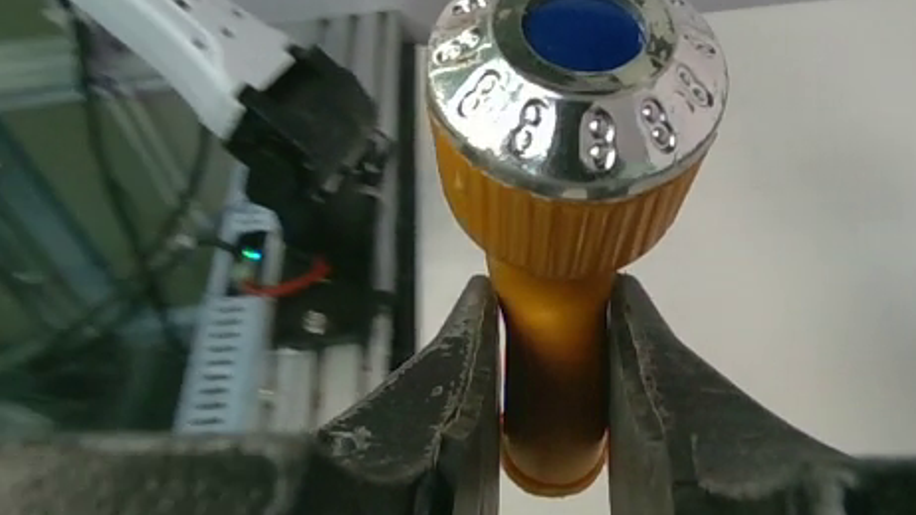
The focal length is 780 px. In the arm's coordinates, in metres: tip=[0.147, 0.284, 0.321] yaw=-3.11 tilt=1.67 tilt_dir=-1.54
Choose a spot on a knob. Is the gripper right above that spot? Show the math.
Knob: at (573, 78)
Spot straight below the gripper: (559, 289)
Error right in the picture ≈ 0.004 m
Error up in the picture ≈ -0.020 m (as if seen from straight overhead; perspective puts the point's pixel above the landing spot)
Picture right, in the arm's axes = (cos(yaw), sin(yaw)) = (cos(-3.11), sin(-3.11)) = (-1.000, -0.032)
Picture up, in the arm's axes = (-sin(yaw), cos(yaw)) = (0.032, -1.000)
Move = error right · picture right + error up · picture up = 0.004 · (-1.000, -0.032) + (-0.020) · (0.032, -1.000) = (-0.005, 0.020) m
Target = tip + move = (0.147, 0.284) + (-0.005, 0.020) = (0.142, 0.304) m
Distance to move = √((-0.005)² + 0.020²) = 0.021 m
Lined up (within 0.02 m)? 0.021 ≥ 0.02, so no
